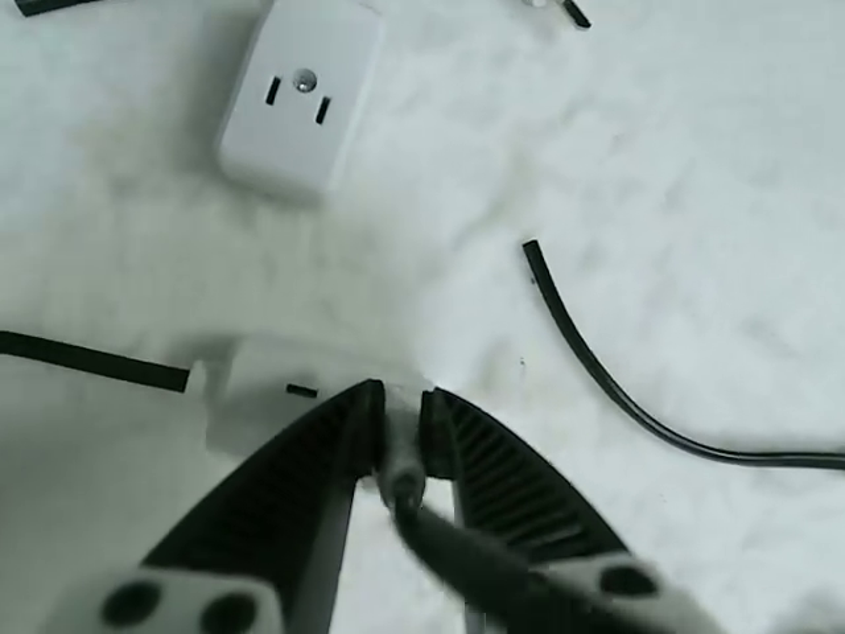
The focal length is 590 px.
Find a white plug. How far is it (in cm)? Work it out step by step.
Pixel: (306, 75)
Edge pixels: (240, 73), (361, 113)
Size in pixels = sqrt((361 - 240)**2 + (113 - 73)**2) = 127 px
Actual size ~ 2.8 cm
Depth = focal length * actual size / size in pixels = 590 * 2.8 / 127 = 13.0 cm
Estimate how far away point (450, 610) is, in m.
0.15
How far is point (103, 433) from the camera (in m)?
0.13
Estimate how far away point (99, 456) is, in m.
0.13
